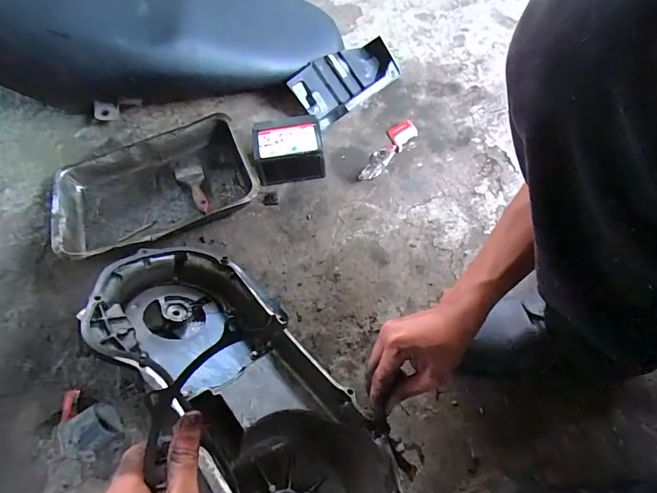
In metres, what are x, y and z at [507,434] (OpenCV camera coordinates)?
(0.204, 0.214, 0.453)

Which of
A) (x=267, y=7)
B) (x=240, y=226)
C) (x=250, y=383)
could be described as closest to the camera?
(x=250, y=383)

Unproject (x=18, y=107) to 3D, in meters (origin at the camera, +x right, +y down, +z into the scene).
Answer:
(-0.629, -0.282, 0.808)

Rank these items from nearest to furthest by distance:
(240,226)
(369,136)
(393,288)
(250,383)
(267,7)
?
(250,383) < (393,288) < (240,226) < (369,136) < (267,7)

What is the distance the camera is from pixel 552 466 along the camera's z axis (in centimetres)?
42.3

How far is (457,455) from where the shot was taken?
1.491 ft

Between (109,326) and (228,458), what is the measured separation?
19.1 centimetres

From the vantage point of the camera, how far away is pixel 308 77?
718 mm

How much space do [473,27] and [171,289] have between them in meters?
0.80

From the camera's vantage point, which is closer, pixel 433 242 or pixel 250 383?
pixel 250 383

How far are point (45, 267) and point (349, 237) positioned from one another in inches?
18.69

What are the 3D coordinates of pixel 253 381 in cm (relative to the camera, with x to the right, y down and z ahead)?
(-8.6, 15.5, 45.8)

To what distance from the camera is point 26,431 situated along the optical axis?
50.1 centimetres

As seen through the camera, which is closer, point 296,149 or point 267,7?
point 296,149

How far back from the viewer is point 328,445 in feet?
1.51

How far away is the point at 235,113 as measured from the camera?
0.76 meters

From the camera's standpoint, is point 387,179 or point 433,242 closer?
point 433,242

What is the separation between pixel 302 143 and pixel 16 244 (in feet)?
1.60

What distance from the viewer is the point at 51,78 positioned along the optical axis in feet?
2.43

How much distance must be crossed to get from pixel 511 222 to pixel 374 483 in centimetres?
31.9

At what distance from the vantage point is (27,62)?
27.90 inches

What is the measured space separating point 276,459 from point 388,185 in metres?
0.43

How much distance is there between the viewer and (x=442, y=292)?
0.56 meters
